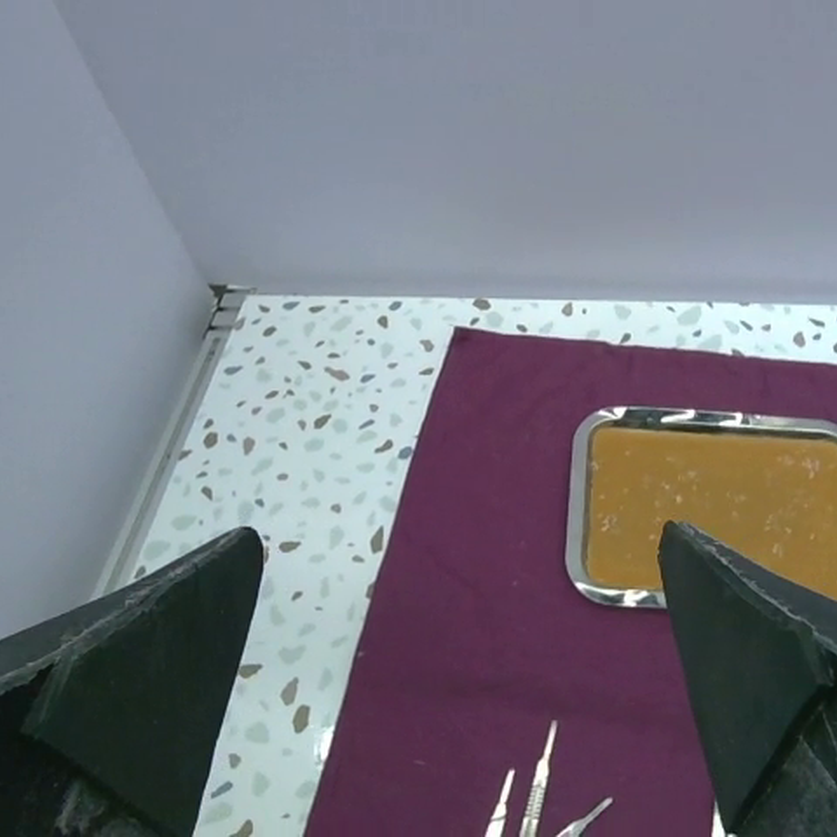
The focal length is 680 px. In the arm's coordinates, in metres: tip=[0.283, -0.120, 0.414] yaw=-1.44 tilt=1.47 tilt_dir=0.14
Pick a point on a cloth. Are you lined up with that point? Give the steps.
Cloth: at (482, 646)
Going straight down, the gripper lands at: (520, 793)
Offset right in the image ≈ -0.028 m
Offset up in the image ≈ 0.104 m
Image right, in the arm's axes = (cos(yaw), sin(yaw)) = (cos(-1.44), sin(-1.44)) = (0.130, -0.991)
Image up, in the arm's axes = (-sin(yaw), cos(yaw)) = (0.991, 0.130)
Move = offset right * image right + offset up * image up = -0.028 * (0.130, -0.991) + 0.104 * (0.991, 0.130) = (0.099, 0.041) m
New position = tip + move = (0.283, -0.120) + (0.099, 0.041) = (0.382, -0.079) m
Distance to move = sqrt(0.099^2 + 0.041^2) = 0.107 m
Lined up (within 0.02 m)? 0.107 >= 0.02, so no
